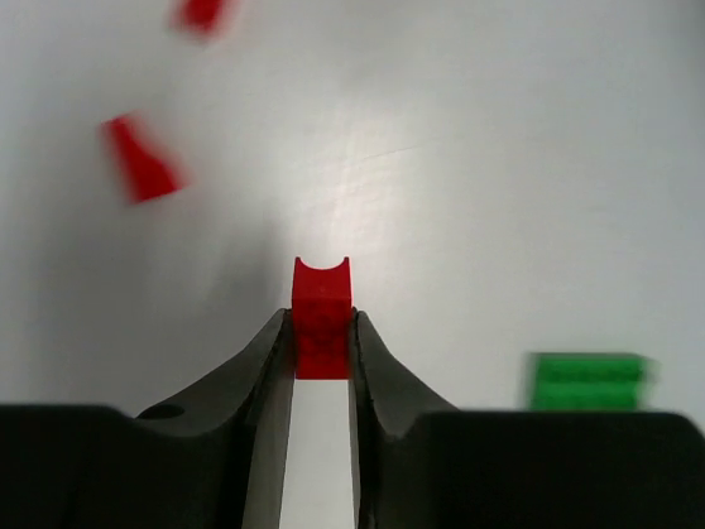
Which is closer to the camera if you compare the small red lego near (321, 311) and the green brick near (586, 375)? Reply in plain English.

The small red lego sits closer.

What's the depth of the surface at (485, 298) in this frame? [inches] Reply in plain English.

The depth is 9.4 in.

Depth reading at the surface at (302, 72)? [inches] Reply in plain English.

It's roughly 8.0 in from the lens.

